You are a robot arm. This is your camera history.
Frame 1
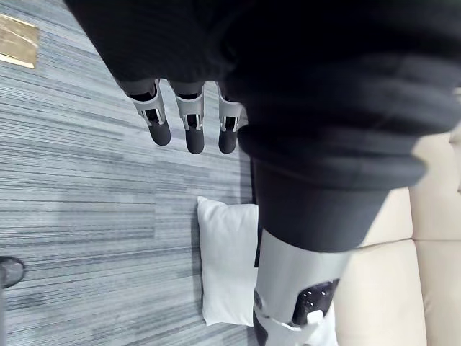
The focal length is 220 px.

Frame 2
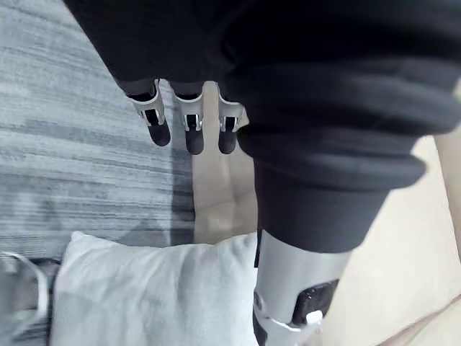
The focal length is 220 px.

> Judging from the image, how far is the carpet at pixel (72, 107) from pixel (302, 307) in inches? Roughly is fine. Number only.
22
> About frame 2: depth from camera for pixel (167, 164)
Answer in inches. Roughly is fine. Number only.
21
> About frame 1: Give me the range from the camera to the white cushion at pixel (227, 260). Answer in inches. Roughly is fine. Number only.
26
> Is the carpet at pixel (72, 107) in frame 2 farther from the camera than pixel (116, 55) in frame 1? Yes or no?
Yes.
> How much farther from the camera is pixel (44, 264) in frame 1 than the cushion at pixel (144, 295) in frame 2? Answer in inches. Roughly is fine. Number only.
8
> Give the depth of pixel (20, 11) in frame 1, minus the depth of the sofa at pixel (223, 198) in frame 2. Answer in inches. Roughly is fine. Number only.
3
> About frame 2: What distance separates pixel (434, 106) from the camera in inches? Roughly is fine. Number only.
2
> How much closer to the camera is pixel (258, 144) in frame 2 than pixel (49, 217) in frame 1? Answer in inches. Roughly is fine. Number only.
16
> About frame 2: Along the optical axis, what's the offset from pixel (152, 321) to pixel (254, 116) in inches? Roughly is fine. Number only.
-7
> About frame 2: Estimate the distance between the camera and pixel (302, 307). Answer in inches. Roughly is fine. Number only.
3
